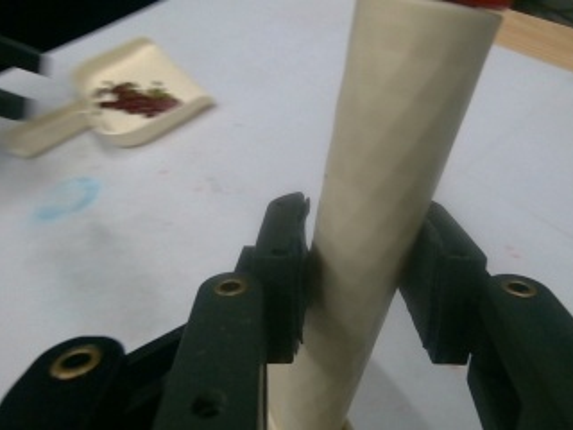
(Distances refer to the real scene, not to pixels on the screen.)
If I drew a straight line from point 156,269 to point 428,160, how long would it be? Tell me briefly.
Answer:
Somewhere around 24.3 cm.
Which is farther from the spot the photo was taken from, point 153,187 or point 428,160? Answer in a sentence.
Answer:
My answer is point 153,187.
How much extra distance from the camera does point 231,104 have compared with point 151,292? Tell me briefly.
Answer:
About 11.3 cm.
